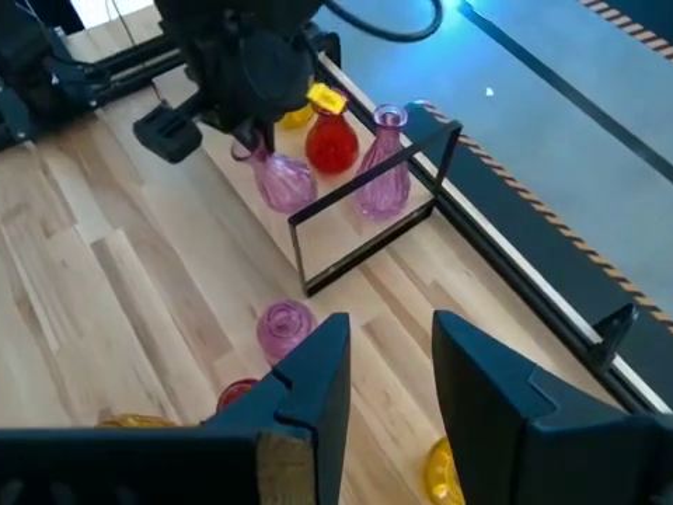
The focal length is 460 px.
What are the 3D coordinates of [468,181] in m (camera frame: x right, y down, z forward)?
(0.487, -0.260, 1.658)

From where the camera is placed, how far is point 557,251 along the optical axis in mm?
1524

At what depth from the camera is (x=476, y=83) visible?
1922 millimetres

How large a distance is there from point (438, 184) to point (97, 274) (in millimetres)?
439

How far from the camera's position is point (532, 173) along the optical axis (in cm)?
169.9

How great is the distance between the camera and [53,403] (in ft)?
1.67

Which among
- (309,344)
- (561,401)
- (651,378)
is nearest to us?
(561,401)

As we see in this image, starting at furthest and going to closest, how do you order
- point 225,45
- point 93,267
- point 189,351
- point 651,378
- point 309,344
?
point 651,378, point 93,267, point 189,351, point 225,45, point 309,344

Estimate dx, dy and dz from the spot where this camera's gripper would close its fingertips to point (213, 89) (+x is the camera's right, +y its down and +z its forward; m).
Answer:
(-0.111, -0.148, 0.256)

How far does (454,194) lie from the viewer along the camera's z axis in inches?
24.38

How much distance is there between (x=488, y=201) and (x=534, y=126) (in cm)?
45.0

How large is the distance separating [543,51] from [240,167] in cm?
192.8

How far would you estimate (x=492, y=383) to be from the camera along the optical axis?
69 mm

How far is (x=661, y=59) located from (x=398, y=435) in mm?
2285

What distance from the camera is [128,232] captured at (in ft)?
1.99

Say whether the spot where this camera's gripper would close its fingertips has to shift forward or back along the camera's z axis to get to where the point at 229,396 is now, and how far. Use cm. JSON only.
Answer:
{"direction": "forward", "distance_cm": 28.5}

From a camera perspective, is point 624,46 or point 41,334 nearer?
point 41,334

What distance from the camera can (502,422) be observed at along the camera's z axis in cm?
6.7

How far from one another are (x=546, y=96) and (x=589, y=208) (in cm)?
56.1

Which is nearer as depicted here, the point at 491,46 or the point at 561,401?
the point at 561,401

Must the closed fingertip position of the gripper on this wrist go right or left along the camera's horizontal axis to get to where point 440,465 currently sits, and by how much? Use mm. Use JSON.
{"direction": "right", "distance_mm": 84}

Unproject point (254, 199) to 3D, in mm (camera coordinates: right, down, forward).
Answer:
(-102, -66, 576)

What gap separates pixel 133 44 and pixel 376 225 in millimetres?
537

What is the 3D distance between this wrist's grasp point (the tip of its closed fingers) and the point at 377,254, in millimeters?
480

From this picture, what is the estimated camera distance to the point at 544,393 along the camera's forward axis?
65mm

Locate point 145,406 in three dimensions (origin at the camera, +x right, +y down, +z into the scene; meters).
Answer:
(-0.210, 0.169, 0.505)

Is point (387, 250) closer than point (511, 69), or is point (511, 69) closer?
point (387, 250)
